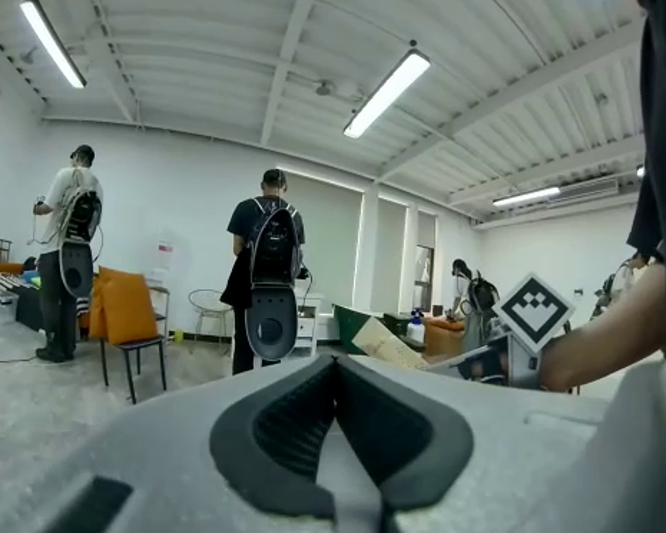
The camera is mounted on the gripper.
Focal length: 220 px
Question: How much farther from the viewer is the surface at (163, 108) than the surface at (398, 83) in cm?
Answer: around 66 centimetres

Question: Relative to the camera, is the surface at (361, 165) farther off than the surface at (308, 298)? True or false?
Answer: true

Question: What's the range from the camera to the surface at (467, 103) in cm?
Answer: around 171 centimetres

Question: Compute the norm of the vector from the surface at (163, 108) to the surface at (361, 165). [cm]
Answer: around 307 centimetres

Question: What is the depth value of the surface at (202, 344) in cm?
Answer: around 244 centimetres

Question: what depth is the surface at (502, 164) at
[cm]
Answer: around 259 centimetres

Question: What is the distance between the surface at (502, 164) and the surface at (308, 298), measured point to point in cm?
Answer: around 347 centimetres

